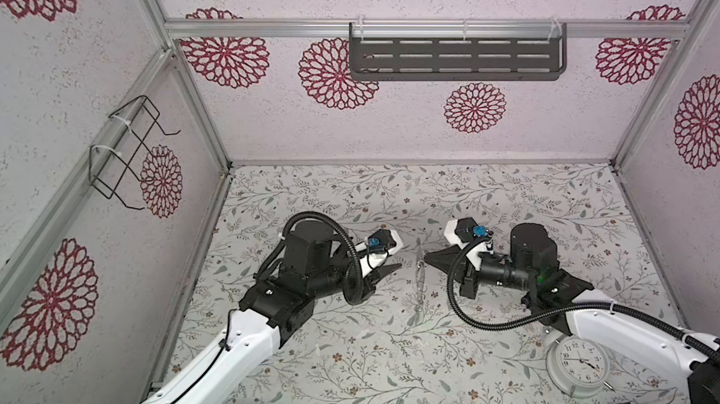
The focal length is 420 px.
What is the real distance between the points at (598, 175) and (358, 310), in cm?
79.4
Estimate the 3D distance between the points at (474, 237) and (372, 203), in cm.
53.4
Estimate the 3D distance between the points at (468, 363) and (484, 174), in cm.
55.3
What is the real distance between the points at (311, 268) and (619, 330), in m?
0.423
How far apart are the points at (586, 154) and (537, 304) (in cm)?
79.1
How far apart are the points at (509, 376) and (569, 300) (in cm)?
32.7
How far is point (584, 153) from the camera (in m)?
1.269
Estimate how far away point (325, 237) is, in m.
0.599
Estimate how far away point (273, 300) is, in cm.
56.3
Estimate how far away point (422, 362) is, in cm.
87.1
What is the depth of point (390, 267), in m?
0.721
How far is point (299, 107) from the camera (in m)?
1.131
